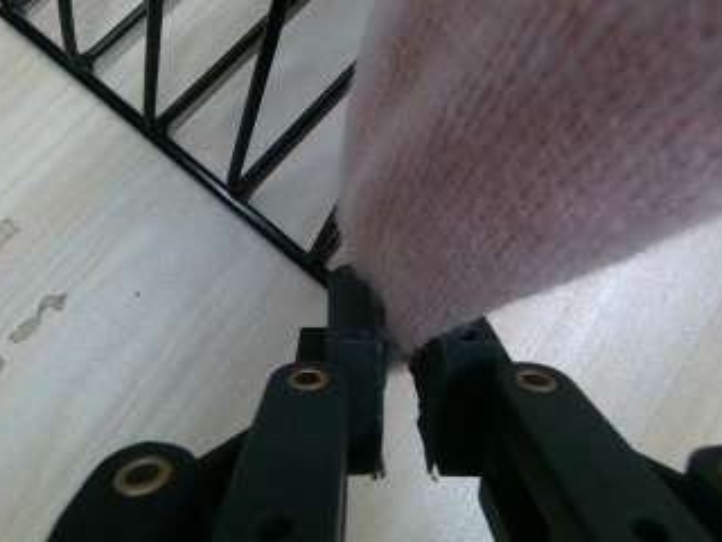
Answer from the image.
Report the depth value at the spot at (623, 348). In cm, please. approximately 15.0 centimetres
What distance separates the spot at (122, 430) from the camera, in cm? approximately 13.1 centimetres
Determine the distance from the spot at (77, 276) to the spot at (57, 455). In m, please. approximately 0.049 metres
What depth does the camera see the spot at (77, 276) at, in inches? approximately 5.4 inches
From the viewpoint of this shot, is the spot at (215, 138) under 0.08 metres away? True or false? false
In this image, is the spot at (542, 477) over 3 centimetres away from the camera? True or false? true
